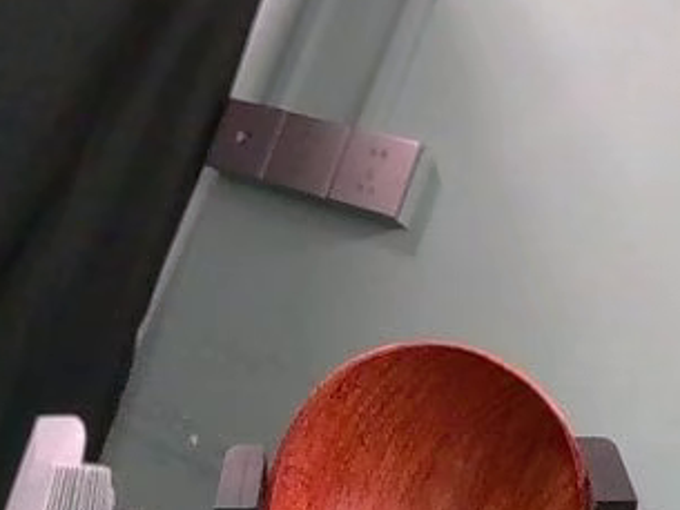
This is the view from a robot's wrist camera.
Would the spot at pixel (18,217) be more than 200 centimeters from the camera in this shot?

no

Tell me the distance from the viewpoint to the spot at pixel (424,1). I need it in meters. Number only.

1.007

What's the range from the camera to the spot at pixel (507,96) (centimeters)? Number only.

92.9

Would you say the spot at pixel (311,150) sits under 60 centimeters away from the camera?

no

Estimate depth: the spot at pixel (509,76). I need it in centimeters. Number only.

93.3

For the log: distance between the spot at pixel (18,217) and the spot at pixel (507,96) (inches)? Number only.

21.1

